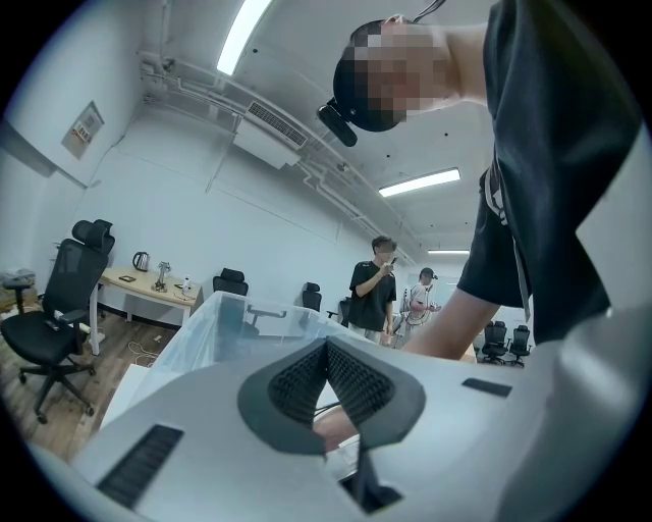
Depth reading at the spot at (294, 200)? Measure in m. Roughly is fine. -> 2.7
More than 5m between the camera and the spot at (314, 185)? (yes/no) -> no
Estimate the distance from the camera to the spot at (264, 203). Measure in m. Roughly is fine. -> 2.4
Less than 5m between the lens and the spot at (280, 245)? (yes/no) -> yes
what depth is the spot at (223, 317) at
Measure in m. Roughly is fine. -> 0.5
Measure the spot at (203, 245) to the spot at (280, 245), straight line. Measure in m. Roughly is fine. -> 1.2
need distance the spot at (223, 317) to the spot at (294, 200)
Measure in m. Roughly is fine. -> 2.6
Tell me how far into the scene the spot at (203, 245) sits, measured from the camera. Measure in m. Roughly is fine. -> 1.8
